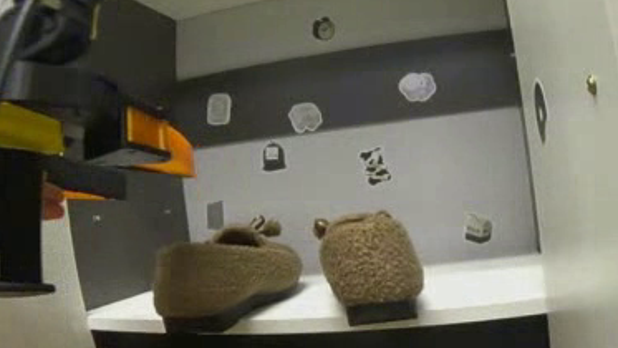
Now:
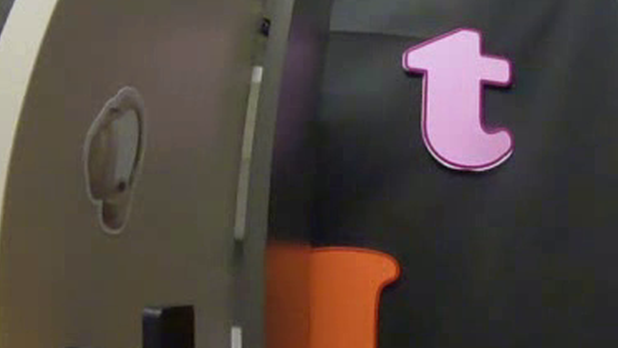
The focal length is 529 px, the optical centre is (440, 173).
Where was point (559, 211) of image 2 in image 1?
out of view
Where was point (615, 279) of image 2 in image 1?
out of view
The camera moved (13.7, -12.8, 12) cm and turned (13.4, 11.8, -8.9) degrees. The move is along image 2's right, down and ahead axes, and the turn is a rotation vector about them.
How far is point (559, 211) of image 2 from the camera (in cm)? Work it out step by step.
In image 1: out of view, so can't triangulate
Depth by eye ≈ 81.8 cm
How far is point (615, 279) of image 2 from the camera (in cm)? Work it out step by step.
In image 1: out of view, so can't triangulate
Depth by eye ≈ 78.7 cm
